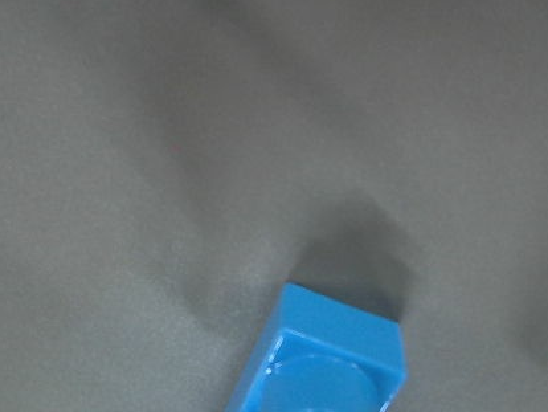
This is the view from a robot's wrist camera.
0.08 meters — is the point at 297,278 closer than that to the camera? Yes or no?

No.

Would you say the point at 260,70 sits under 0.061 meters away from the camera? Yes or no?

No.

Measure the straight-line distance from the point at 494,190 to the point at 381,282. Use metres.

I'd say 0.034 meters.

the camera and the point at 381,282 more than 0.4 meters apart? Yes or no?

No.

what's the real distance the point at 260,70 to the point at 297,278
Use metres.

Straight line: 0.052 meters.

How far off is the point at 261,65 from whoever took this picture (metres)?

About 0.128 meters.

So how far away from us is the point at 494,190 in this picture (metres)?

It's 0.134 meters away.

